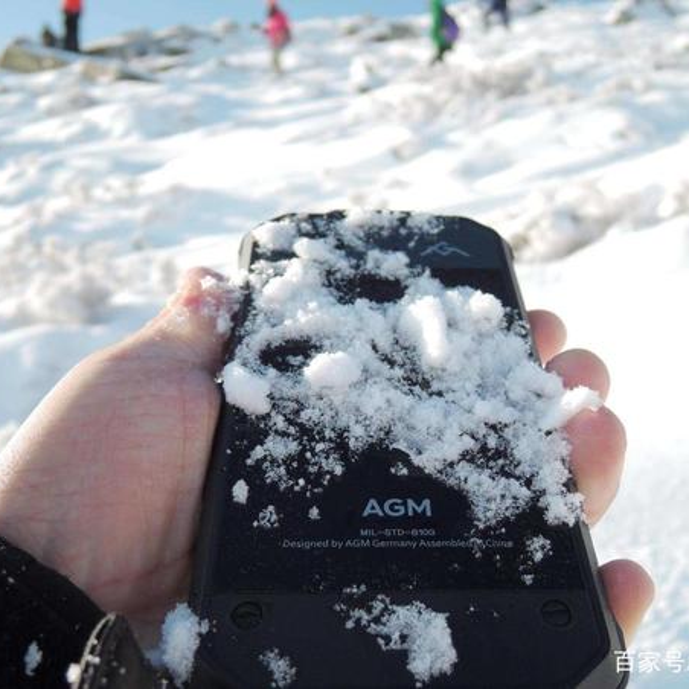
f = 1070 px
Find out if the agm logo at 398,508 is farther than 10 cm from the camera yes
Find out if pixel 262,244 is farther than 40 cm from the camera no
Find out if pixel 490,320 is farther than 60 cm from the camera no
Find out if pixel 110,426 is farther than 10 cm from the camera yes
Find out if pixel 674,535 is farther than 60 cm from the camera no
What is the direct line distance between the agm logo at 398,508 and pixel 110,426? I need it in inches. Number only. 2.8
